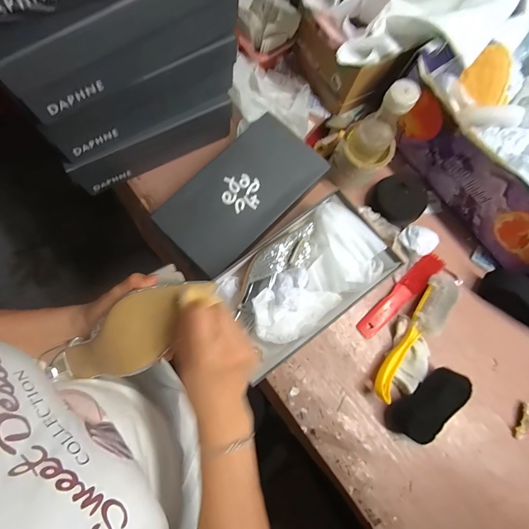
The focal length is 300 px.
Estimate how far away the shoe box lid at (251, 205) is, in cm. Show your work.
Opposite edges: (182, 253), (299, 138)
Actual span across the line of sight ≈ 29.2 cm
Apparent span = sqrt((299 - 182)^2 + (253 - 138)^2) = 164 px
Depth = focal length * actual span / apparent span = 300 * 29.2 / 164 = 53.4 cm
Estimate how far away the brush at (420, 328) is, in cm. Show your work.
Opposite edges: (452, 276), (379, 399)
Actual span across the line of sight ≈ 23.4 cm
Apparent span = sqrt((452 - 379)^2 + (399 - 276)^2) = 143 px
Depth = focal length * actual span / apparent span = 300 * 23.4 / 143 = 49.1 cm
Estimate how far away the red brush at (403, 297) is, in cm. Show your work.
Opposite edges: (438, 256), (362, 336)
Actual span across the line of sight ≈ 19.2 cm
Apparent span = sqrt((438 - 362)^2 + (336 - 256)^2) = 110 px
Depth = focal length * actual span / apparent span = 300 * 19.2 / 110 = 52.4 cm
